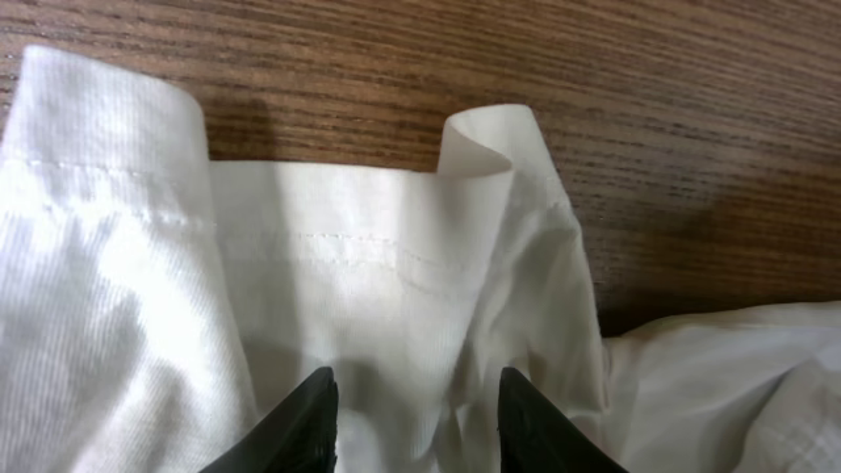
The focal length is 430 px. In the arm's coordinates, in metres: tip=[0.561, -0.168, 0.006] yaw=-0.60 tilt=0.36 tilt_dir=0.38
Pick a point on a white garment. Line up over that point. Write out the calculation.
White garment: at (205, 276)
Going straight down, the gripper lands at: (413, 378)
Error right in the image ≈ -0.045 m
Error up in the image ≈ 0.026 m
Image right, in the arm's axes = (cos(yaw), sin(yaw)) = (cos(-0.60), sin(-0.60)) = (0.825, -0.565)
Image up, in the arm's axes = (-sin(yaw), cos(yaw)) = (0.565, 0.825)
Move = error right × image right + error up × image up = -0.045 × (0.825, -0.565) + 0.026 × (0.565, 0.825) = (-0.022, 0.047) m
New position = tip + move = (0.561, -0.168) + (-0.022, 0.047) = (0.539, -0.121) m
Distance to move = √((-0.022)² + 0.047²) = 0.052 m
Already lined up (within 0.02 m)? 0.052 ≥ 0.02, so no
